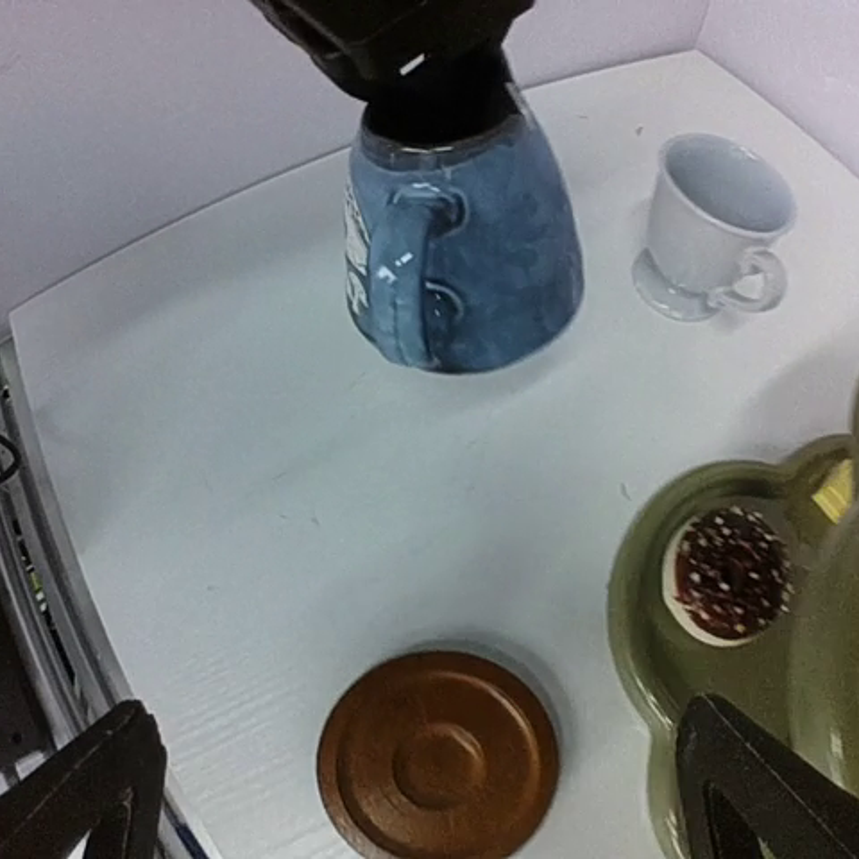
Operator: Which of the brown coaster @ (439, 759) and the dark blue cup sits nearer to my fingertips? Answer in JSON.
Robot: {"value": "dark blue cup"}
